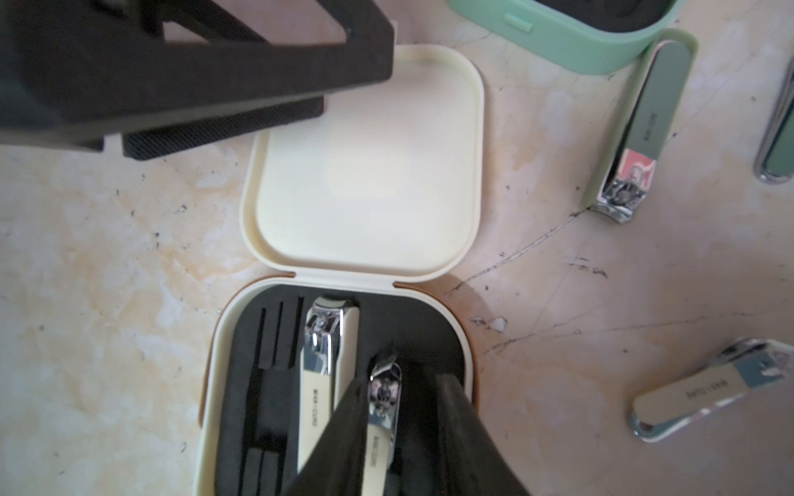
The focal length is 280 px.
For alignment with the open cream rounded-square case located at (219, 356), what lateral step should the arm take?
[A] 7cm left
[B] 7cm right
[A]
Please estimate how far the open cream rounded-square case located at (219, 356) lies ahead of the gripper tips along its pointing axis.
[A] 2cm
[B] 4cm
[A]
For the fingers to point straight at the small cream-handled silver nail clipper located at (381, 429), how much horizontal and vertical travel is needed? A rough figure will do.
1cm left, 2cm down
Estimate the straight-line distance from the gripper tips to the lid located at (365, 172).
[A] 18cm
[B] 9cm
[B]
